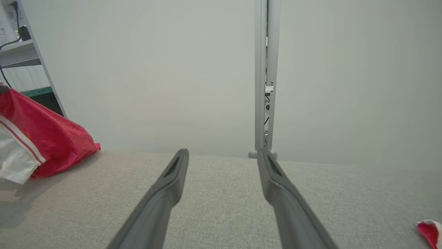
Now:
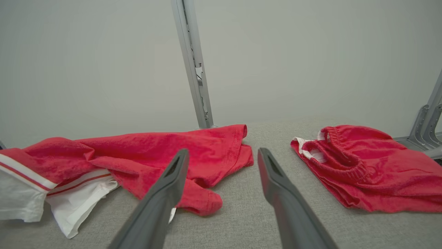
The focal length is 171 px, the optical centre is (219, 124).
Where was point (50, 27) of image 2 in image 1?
[131, 28]
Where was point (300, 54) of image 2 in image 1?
[404, 87]
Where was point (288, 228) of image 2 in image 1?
on the gripper
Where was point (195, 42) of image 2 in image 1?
[271, 57]
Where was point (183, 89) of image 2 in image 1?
[245, 106]
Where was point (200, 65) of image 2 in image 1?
[272, 84]
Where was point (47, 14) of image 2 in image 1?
[130, 15]
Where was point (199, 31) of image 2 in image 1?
[277, 46]
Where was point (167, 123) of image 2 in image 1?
[220, 138]
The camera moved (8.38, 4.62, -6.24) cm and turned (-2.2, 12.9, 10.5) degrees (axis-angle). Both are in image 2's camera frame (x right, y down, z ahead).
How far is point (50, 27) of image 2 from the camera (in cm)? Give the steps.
Match in image 1: (131, 28)
Lens distortion: too large to triangulate
Depth ≈ 56.6 cm
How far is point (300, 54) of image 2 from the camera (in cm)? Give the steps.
Match in image 1: (404, 87)
Lens distortion: too large to triangulate
Depth ≈ 62.3 cm
